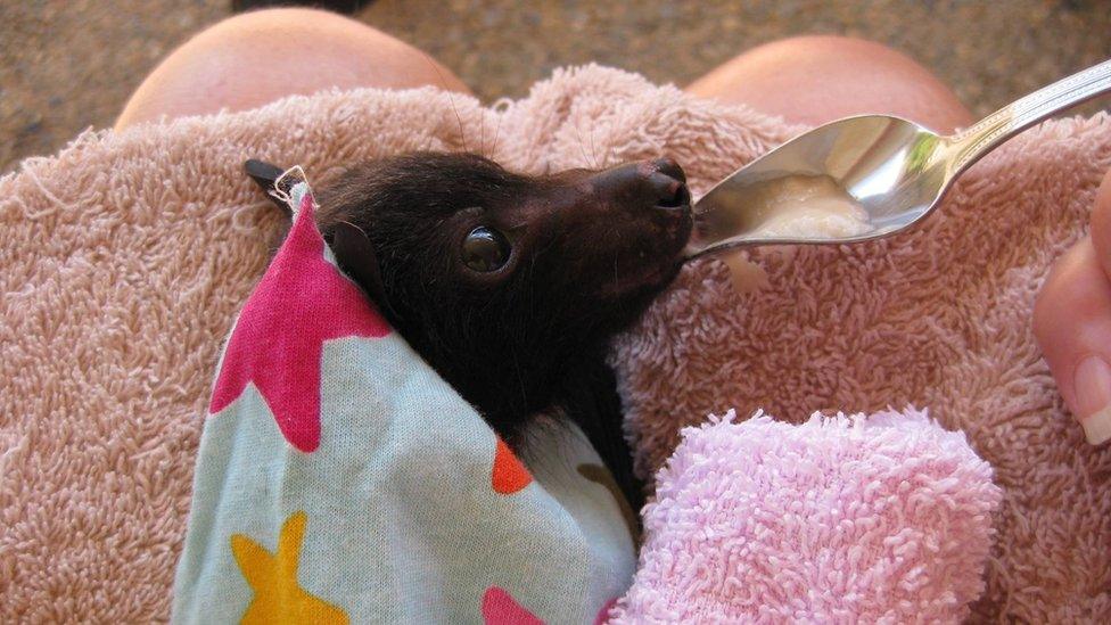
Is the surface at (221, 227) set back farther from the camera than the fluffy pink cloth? yes
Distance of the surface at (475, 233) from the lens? 27.0 cm
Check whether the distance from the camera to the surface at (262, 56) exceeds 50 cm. no
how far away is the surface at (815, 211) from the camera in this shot 28.1 cm
